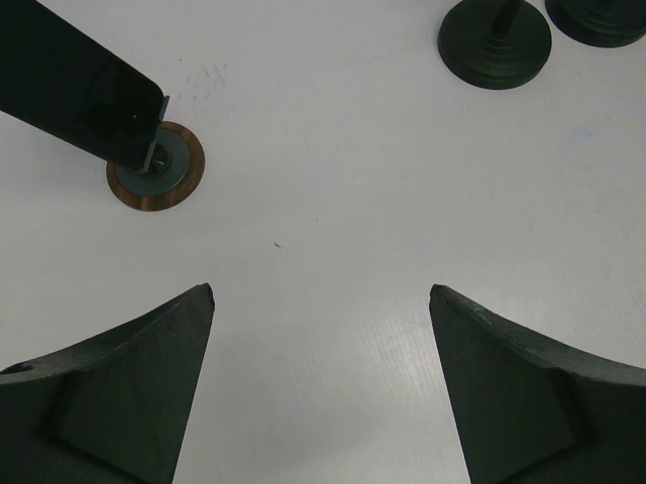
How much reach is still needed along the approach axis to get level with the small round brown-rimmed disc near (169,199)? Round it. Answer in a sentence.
Moving straight along its axis, the tool tip reaches the level of the small round brown-rimmed disc near (169,199) after 18 cm.

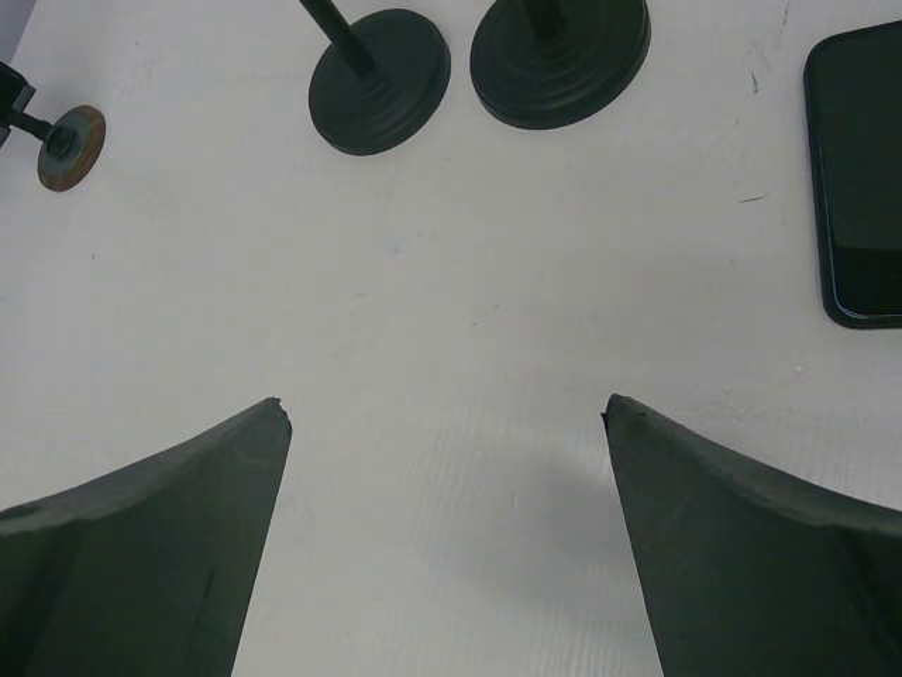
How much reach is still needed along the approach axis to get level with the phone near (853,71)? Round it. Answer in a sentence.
Moving straight along its axis, the tool tip reaches the level of the phone near (853,71) after 19 cm.

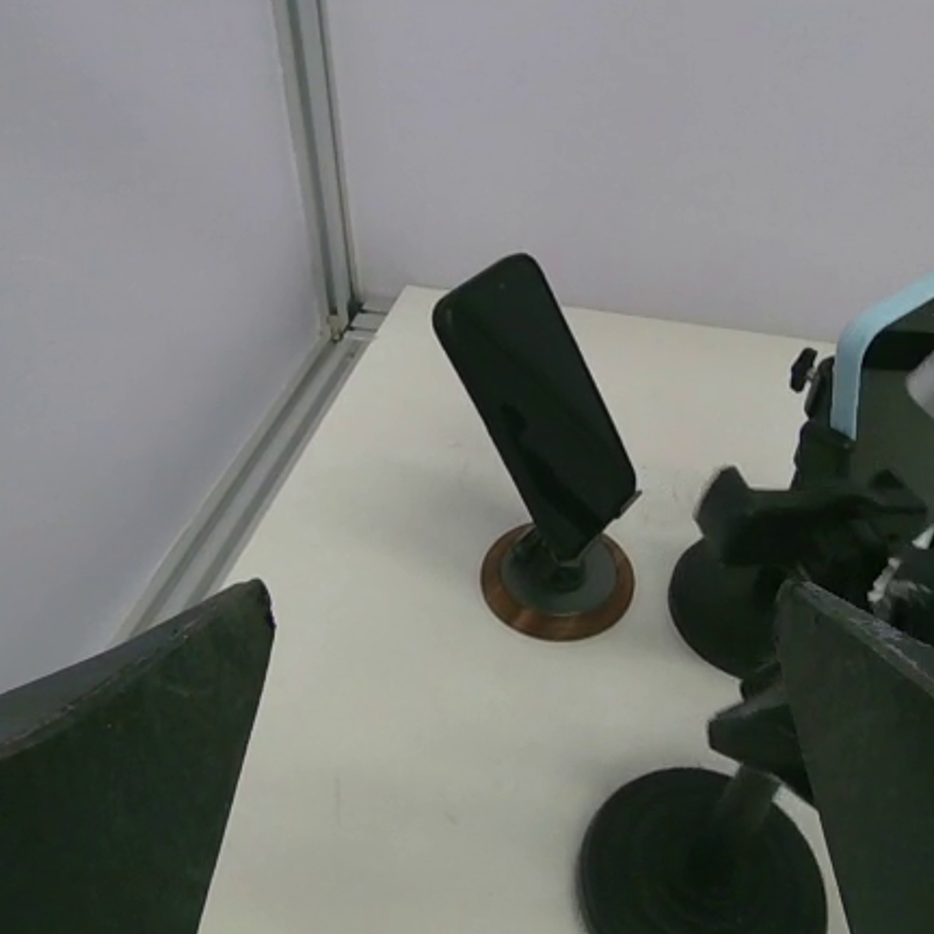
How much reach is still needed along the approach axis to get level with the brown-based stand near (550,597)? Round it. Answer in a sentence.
Moving straight along its axis, the tool tip reaches the level of the brown-based stand near (550,597) after 19 cm.

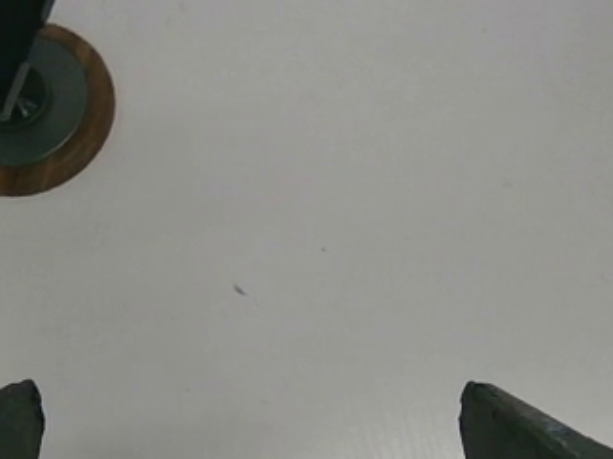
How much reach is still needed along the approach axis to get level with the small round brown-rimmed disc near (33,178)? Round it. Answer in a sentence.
Moving straight along its axis, the tool tip reaches the level of the small round brown-rimmed disc near (33,178) after 19 cm.

